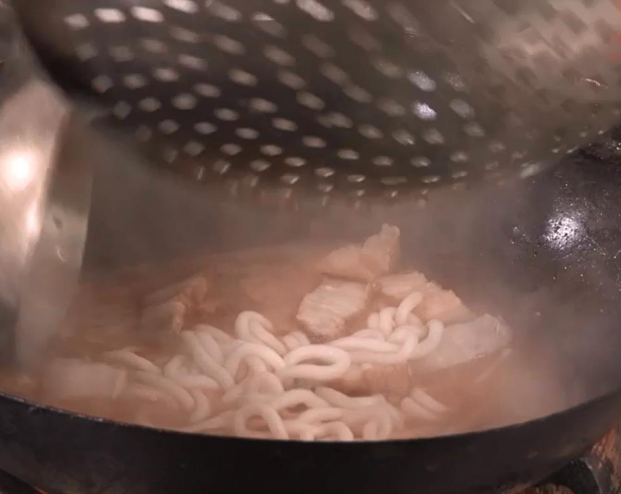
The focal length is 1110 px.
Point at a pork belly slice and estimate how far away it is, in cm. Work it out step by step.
Location: (466, 343)
Opposite edges: (413, 367), (506, 326)
Apparent span = sqrt((506 - 413)**2 + (367 - 326)**2) = 102 px
True span ~ 4.5 cm
Distance from the camera = focal length * true span / apparent span = 1110 * 4.5 / 102 = 49.0 cm
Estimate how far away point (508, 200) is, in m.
0.516
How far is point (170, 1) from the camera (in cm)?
36.4
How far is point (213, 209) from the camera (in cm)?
48.9
